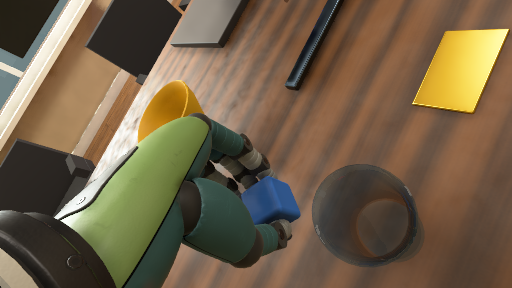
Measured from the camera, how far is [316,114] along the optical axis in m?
0.31

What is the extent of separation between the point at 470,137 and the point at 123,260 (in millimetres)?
270

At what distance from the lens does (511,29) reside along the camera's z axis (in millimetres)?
222

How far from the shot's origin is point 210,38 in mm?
529

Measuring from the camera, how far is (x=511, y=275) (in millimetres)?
168

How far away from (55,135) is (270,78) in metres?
3.51

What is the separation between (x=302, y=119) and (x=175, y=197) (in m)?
0.26

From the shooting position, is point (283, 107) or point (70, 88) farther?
point (70, 88)

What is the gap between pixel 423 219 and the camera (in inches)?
8.21

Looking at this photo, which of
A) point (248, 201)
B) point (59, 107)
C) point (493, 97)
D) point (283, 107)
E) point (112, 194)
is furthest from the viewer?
point (59, 107)

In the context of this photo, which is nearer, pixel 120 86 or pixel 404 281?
pixel 404 281

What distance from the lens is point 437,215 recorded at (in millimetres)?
204

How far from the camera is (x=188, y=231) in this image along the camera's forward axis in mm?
95

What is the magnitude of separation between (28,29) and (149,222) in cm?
46.5

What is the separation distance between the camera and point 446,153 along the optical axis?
21.6 cm

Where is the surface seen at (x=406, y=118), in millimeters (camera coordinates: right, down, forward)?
(155, -26, 247)

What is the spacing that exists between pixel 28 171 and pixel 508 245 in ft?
6.67

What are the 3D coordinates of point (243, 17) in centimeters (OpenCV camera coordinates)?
(-2.7, -27.4, 51.8)

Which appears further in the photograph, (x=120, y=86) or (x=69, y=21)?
(x=120, y=86)

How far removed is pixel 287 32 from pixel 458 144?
30.4cm

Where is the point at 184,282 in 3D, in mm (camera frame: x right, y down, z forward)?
(-102, 198, 341)

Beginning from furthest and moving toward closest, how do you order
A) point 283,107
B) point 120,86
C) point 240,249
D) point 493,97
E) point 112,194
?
point 120,86
point 283,107
point 493,97
point 240,249
point 112,194

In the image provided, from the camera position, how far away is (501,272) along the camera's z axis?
0.17 meters
